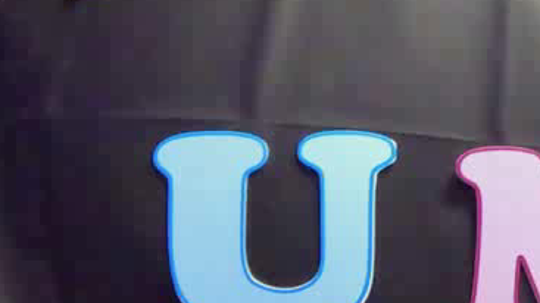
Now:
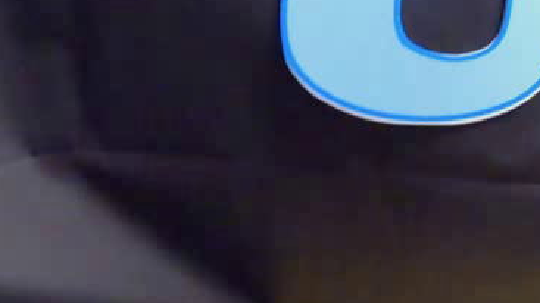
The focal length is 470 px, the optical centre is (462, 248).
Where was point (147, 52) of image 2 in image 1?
[97, 275]
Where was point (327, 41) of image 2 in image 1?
[202, 281]
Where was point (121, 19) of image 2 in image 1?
[79, 249]
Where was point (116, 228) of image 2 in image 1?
out of view
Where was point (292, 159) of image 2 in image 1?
out of view
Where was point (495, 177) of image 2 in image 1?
out of view
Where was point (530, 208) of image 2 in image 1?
out of view
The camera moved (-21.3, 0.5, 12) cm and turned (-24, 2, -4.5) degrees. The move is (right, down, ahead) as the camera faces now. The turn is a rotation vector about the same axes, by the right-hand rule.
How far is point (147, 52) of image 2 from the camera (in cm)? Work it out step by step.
In image 1: (97, 275)
Lens distortion: too large to triangulate
Depth ~ 31.7 cm
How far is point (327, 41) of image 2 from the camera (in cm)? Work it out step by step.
In image 1: (202, 281)
Lens distortion: too large to triangulate
Depth ~ 35.3 cm
